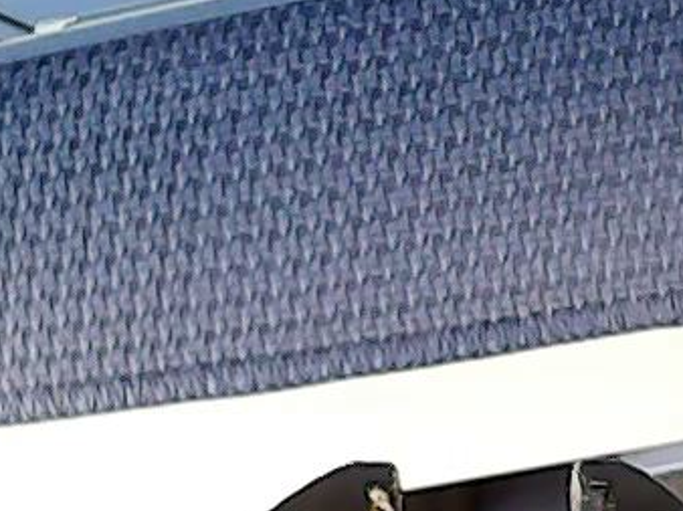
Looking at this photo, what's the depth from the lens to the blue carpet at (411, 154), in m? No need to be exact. The depth is 0.32m.
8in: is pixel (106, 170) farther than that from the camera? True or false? True
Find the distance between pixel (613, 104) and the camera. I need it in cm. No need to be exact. About 31cm from the camera.
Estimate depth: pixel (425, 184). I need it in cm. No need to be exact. Somewhere near 32cm.
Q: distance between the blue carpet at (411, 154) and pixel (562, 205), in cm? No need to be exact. approx 4cm
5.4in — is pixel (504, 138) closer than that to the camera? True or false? False
